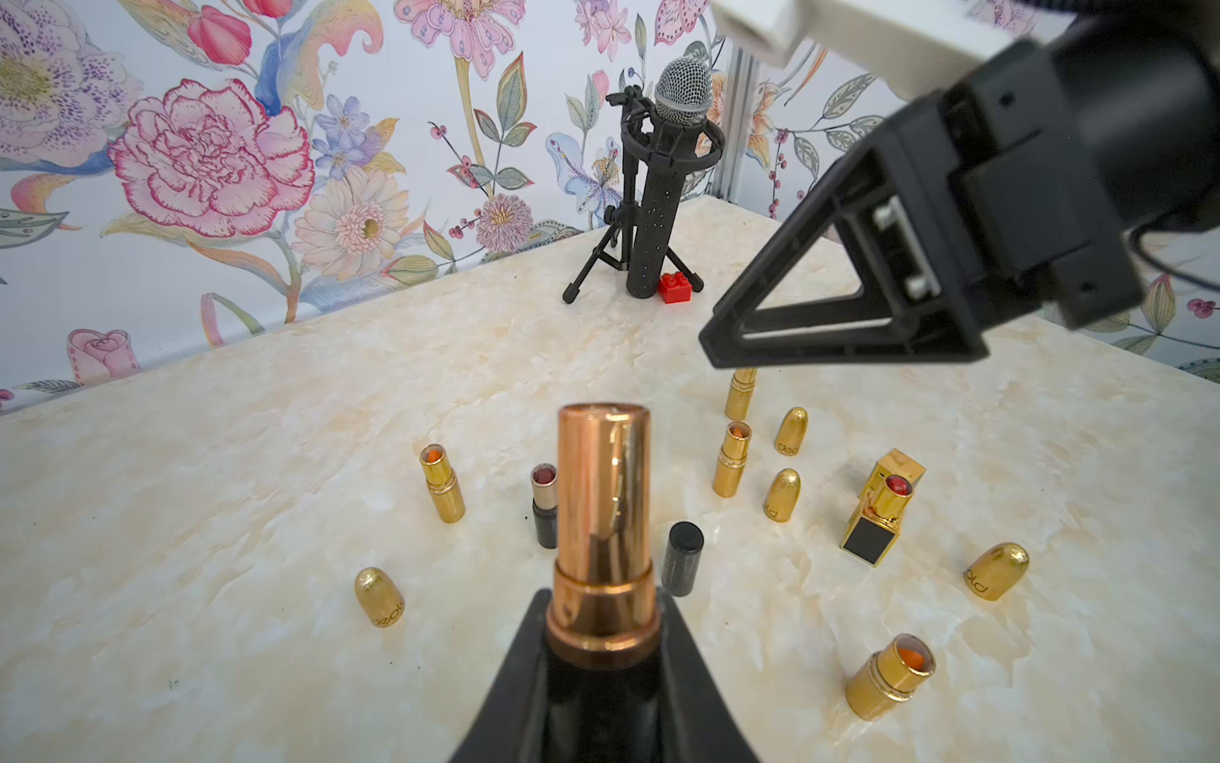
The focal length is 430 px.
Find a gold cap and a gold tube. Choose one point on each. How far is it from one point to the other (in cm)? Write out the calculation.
Gold cap: at (1001, 565), depth ≈ 25.2 cm
Gold tube: at (603, 618), depth ≈ 6.9 cm
Gap in the image plane ≈ 24.5 cm
Depth gap = 25.2 - 6.9 = 18.3 cm
Total distance = √(gap in the image plane² + depth gap²) = √(24.5² + 18.3²) = 30.6 cm
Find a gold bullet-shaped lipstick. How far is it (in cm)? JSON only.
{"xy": [434, 459], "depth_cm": 27.5}
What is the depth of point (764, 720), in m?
0.220
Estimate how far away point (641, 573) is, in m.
0.071
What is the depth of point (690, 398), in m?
0.397
